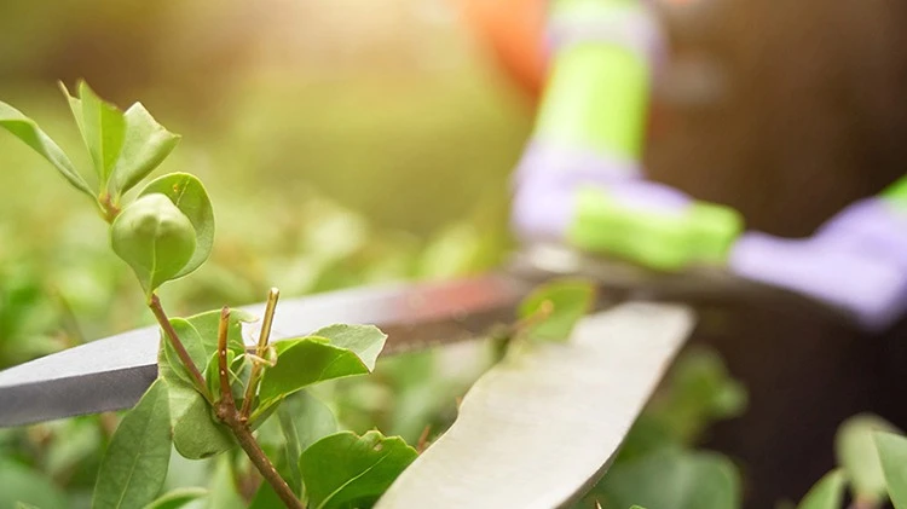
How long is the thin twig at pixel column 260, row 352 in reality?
2.5 cm.
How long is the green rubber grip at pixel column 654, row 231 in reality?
5.4 cm.
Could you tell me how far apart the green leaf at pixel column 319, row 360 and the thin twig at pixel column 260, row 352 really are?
1.1 cm.
